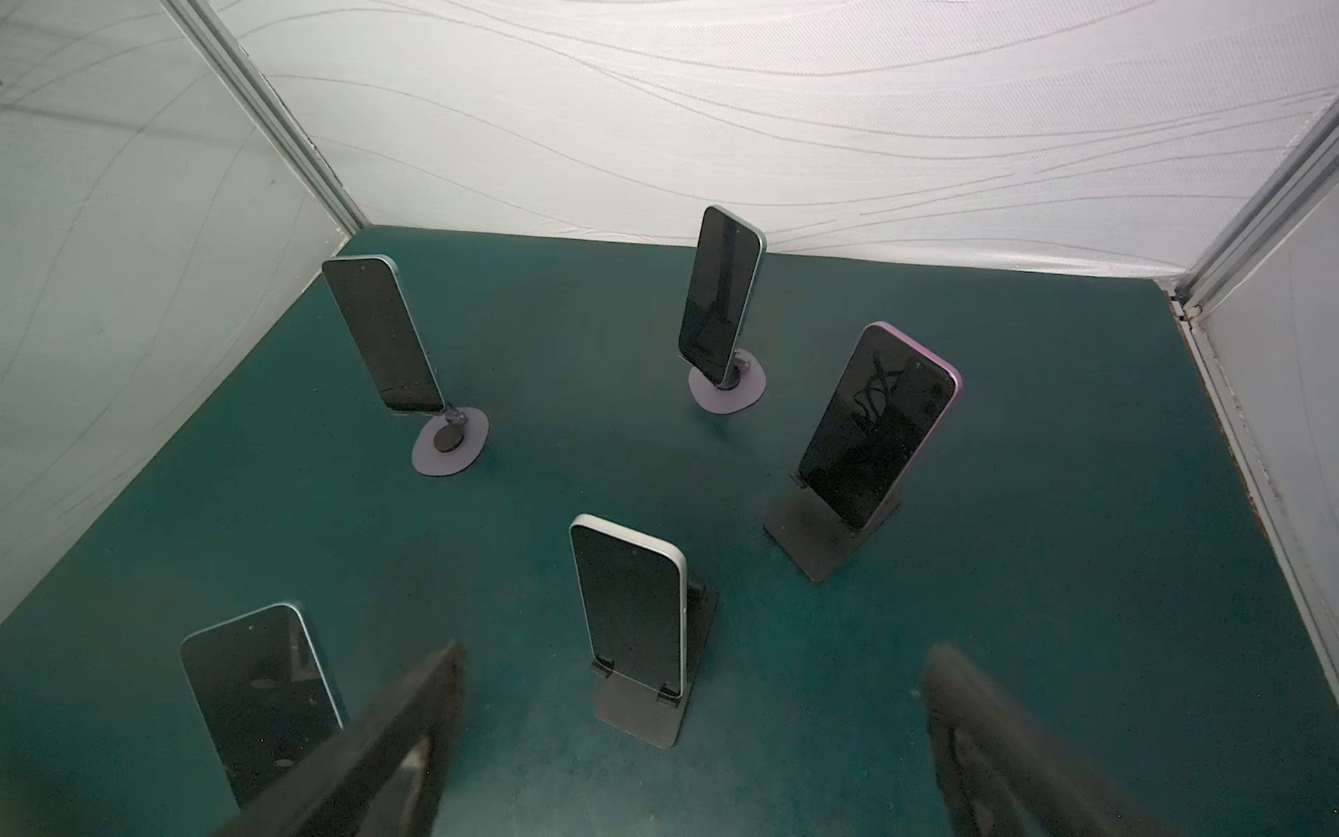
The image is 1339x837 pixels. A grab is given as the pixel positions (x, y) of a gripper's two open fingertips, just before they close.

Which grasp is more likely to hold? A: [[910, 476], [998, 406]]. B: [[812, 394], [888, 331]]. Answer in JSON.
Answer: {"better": "B", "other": "slips"}

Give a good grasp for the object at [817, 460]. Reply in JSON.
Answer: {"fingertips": [[838, 355], [958, 428]]}

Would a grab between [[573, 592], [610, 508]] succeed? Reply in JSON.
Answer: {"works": true}

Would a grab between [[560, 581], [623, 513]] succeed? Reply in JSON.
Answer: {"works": true}

